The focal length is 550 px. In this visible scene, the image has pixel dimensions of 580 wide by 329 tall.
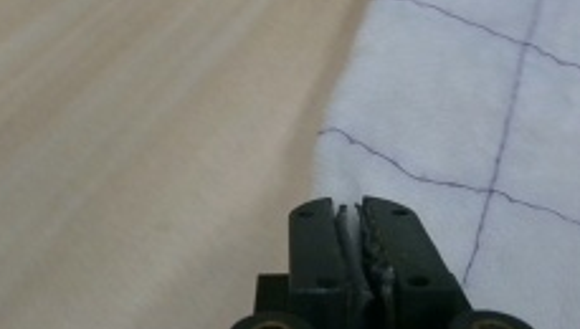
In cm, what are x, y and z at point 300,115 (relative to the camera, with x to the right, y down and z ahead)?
(0.3, -1.2, 13.8)

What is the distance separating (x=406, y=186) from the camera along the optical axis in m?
0.110

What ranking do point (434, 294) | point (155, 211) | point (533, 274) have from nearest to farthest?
1. point (434, 294)
2. point (533, 274)
3. point (155, 211)

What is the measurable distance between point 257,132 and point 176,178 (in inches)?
0.88

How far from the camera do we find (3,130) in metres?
0.130

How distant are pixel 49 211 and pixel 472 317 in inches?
3.64

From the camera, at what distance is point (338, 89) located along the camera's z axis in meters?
0.140

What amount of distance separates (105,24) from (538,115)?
0.363 feet

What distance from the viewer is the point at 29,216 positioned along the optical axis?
0.393ft

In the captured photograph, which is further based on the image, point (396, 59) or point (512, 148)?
point (396, 59)

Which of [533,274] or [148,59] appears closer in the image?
[533,274]

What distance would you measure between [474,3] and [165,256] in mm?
111

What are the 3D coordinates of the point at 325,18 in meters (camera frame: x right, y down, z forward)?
(0.010, -0.040, 0.154)

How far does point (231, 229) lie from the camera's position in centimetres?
12.2

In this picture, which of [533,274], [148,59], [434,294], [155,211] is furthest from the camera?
[148,59]

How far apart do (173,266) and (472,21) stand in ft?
0.345

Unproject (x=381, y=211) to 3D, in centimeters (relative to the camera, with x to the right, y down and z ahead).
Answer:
(1.6, 0.8, 9.3)

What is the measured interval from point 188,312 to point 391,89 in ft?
0.220

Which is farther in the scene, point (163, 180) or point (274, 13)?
point (274, 13)

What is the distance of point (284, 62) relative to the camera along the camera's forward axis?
0.146 meters

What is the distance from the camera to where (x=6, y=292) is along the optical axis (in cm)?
11.1

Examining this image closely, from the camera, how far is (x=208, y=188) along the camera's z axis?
0.126 m

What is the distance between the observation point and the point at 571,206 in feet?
0.364
